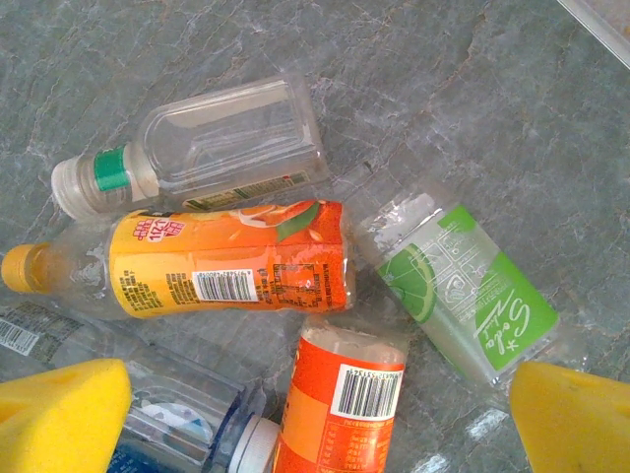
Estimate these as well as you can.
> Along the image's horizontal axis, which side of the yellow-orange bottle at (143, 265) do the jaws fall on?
right
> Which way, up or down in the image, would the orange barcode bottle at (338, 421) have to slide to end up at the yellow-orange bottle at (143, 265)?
up
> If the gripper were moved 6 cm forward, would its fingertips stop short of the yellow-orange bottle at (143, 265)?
yep
